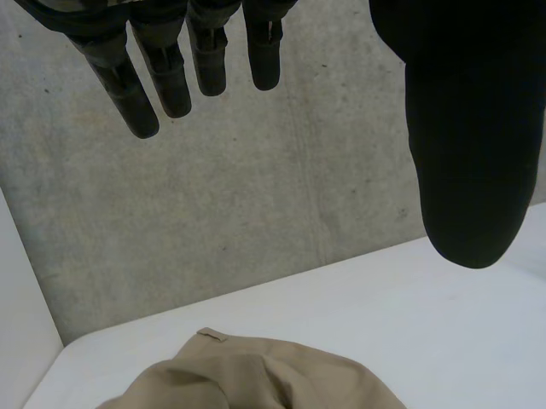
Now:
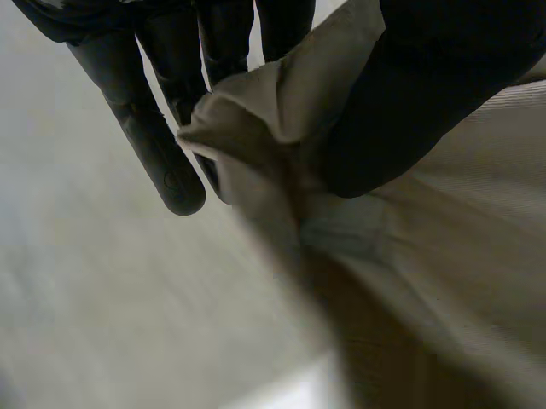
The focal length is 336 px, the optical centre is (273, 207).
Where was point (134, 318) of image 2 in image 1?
[160, 229]
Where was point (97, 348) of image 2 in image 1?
[127, 248]
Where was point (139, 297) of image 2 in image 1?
[167, 213]
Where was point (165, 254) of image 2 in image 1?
[194, 180]
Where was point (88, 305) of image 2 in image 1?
[123, 211]
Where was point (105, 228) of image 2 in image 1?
[146, 149]
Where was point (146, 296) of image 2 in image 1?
[173, 212]
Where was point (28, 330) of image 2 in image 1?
[72, 222]
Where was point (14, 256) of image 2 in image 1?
[66, 159]
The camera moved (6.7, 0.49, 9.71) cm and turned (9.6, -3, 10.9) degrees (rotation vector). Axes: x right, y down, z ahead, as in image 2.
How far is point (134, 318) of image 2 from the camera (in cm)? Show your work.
Same point in image 1: (160, 229)
Lens distortion: small
Without the rotation = (160, 229) rotated by (-9.6, 3, -10.9) degrees = (188, 305)
Disparity in x = 188 - 134 = 54 px
Pixels from centre = 188 - 273 = -85 px
Depth = (focal length * move right - pixels from centre * move ahead) / disparity = (336 * 6.7 - (-85) * 9.71) / 54 = (2251.2 - (-825.35)) / 54 = 3076.55 / 54 = 57.0 cm
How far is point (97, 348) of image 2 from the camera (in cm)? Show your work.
Same point in image 1: (127, 248)
Lens distortion: small
Without the rotation = (127, 248) rotated by (-9.6, 3, -10.9) degrees = (158, 331)
Disparity in x = 158 - 97 = 61 px
Pixels from centre = 158 - 273 = -115 px
Depth = (focal length * move right - pixels from centre * move ahead) / disparity = (336 * 6.7 - (-115) * 9.71) / 61 = (2251.2 - (-1116.65)) / 61 = 3367.85 / 61 = 55.2 cm
